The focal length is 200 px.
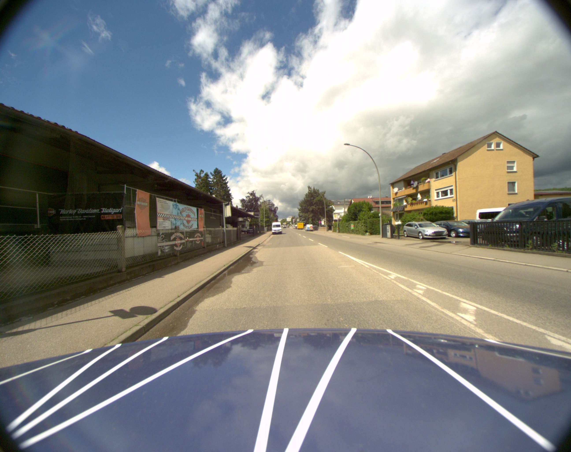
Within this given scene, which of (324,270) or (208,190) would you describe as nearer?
(324,270)

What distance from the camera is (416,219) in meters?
29.6

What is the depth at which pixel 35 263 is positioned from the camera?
780 centimetres

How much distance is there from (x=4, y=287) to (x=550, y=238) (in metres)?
18.0

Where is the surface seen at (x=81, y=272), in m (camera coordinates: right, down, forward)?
(-6.92, 1.48, 6.77)

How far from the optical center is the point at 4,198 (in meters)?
7.17

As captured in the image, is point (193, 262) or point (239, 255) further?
point (239, 255)

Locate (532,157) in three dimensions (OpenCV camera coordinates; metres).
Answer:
(31.38, -9.00, 25.53)

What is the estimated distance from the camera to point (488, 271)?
6.71 meters

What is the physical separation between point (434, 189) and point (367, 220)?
12.8 m

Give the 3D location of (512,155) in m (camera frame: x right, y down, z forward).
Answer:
(28.43, -9.17, 25.26)

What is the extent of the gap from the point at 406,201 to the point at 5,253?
42698 millimetres

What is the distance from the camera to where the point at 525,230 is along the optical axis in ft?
29.2

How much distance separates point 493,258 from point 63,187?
19.4 meters

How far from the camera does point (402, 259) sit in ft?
30.3

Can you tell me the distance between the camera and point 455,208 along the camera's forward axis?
25.7 metres

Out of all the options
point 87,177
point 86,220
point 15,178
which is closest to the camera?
point 86,220

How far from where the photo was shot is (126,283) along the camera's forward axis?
18.3ft

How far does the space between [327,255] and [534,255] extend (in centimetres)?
844

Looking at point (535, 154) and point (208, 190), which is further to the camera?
point (208, 190)

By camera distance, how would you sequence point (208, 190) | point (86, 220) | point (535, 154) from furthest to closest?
point (208, 190)
point (535, 154)
point (86, 220)

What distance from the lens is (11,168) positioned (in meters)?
7.42

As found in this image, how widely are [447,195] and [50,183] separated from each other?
39.6 metres
